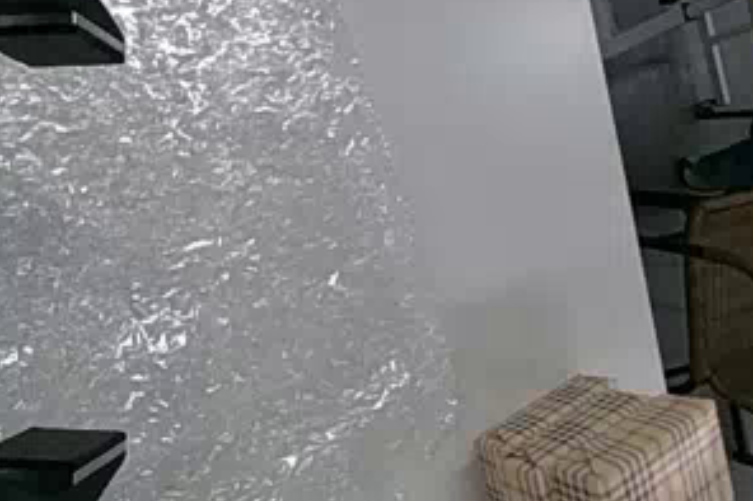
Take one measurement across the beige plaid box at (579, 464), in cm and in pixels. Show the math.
Actual size ≈ 13.0 cm
Opposite edges: (484, 464), (726, 464)
Size in the image = 726 - 484 = 242 px
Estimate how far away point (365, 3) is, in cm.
31.1
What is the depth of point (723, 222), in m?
1.201
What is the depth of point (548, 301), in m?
0.369
